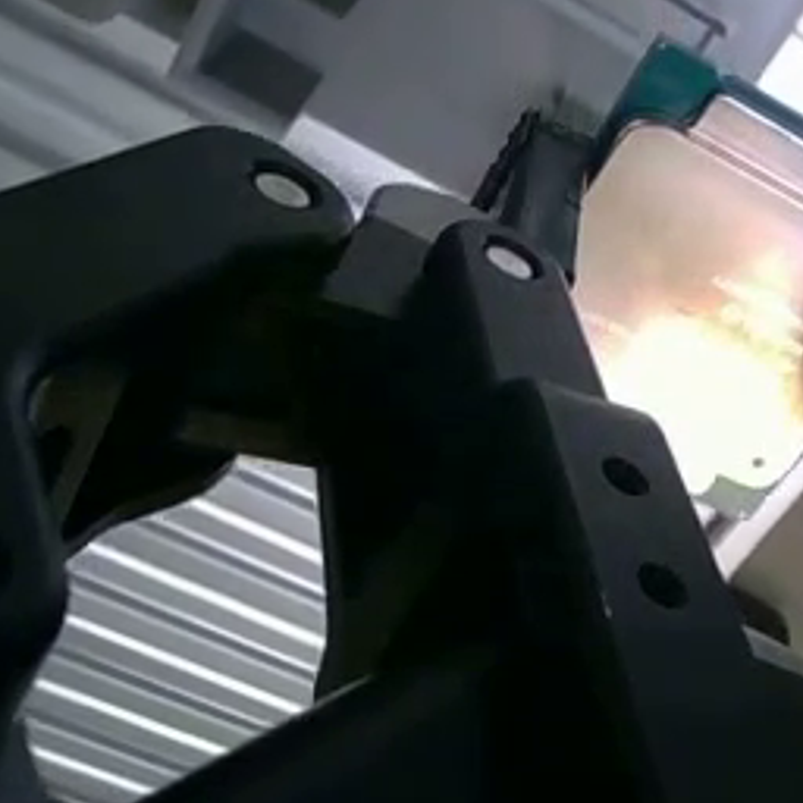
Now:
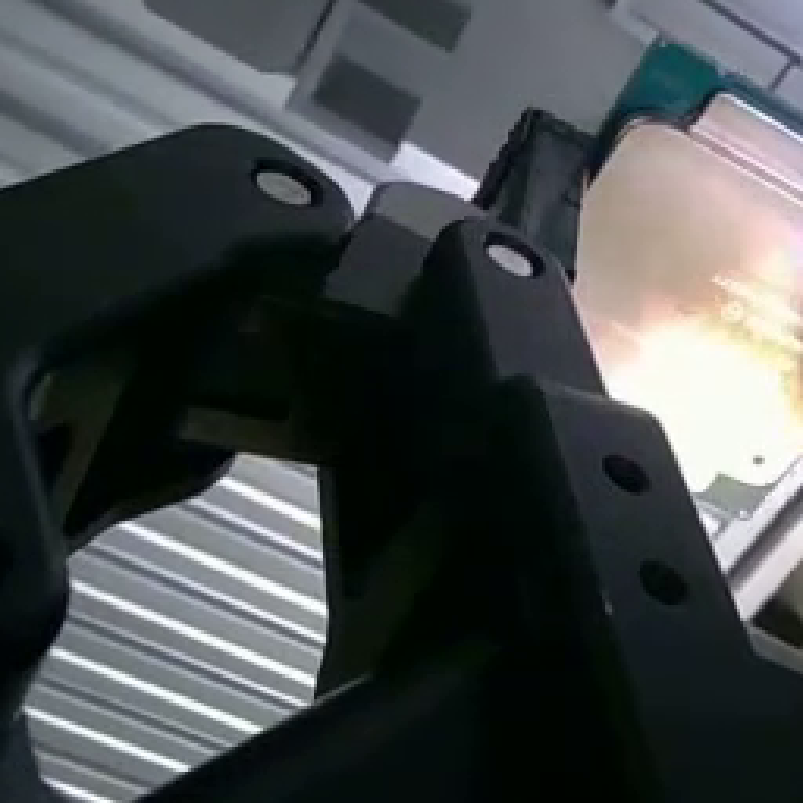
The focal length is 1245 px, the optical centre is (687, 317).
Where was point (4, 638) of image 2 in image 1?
on the gripper
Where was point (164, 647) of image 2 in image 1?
[81, 650]
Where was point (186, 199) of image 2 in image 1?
on the gripper
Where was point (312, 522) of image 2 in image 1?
[229, 519]
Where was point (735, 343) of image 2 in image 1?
moved
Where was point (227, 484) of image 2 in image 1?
hidden
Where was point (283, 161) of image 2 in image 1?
on the gripper
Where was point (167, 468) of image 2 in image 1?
on the gripper
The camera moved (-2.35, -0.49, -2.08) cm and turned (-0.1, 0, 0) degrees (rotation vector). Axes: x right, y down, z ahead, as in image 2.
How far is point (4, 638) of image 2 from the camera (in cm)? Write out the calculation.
Match in image 1: it moves with the camera, so can't triangulate
Estimated depth ≈ 6.0 cm
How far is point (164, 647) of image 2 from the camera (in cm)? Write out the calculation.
Match in image 1: (81, 650)
Lens distortion: small
Corrected for the turn = (81, 650) rotated by (0.1, 0, 0) degrees = (81, 648)
Shift in x = 81 - 164 = -83 px
Pixels from centre = 81 - 687 = -606 px
Depth = (focal length · move right - pixels from centre · move ahead) / shift = (1245 · (-2.35) - (-606) · (-2.08)) / (-83) = (-2925.75 - 1260.48) / (-83) = -4186.23 / (-83) = 50.4 cm
